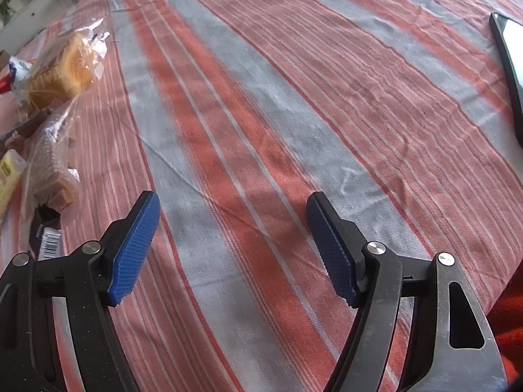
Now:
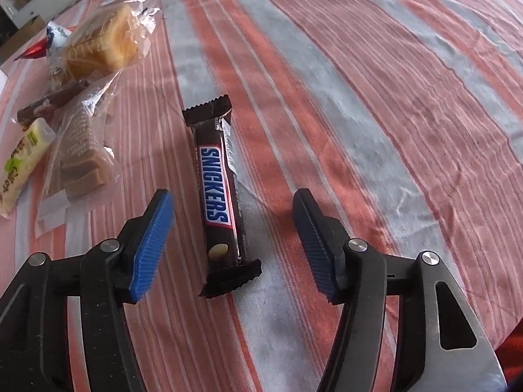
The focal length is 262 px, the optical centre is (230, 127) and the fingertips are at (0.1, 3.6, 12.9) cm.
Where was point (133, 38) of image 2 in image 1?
[85, 64]
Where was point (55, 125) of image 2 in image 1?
[25, 154]
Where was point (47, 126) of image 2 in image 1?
[19, 156]
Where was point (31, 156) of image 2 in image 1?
[6, 186]
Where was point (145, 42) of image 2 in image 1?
[98, 67]
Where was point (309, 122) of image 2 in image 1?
[246, 119]
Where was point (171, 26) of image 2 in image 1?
[121, 48]
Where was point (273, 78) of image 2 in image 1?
[213, 83]
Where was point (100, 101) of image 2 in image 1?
[61, 126]
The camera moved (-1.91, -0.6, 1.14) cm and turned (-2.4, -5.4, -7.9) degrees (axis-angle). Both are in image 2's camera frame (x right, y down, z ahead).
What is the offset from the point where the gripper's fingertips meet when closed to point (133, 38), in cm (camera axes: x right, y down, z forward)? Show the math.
Same point in image 1: (85, 64)
Lens distortion: too large to triangulate
Estimated depth ≈ 22.1 cm
Right of the camera ≈ -9.0 cm
Down from the camera ≈ -8.2 cm
From the fingertips = (right, down, depth) - fingertips = (-9.0, -8.2, 22.1) - (0.1, 3.6, 12.9) = (-9.1, -11.8, 9.2) cm
Between the fingers? no
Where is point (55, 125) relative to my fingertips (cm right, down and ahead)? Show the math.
Same point in image 1: (25, 154)
Lens distortion: too large to triangulate
Estimated depth ≈ 20.6 cm
Right of the camera ≈ -16.4 cm
Down from the camera ≈ -0.2 cm
From the fingertips = (right, down, depth) - fingertips = (-16.4, -0.2, 20.6) - (0.1, 3.6, 12.9) = (-16.5, -3.8, 7.7) cm
Between the fingers? no
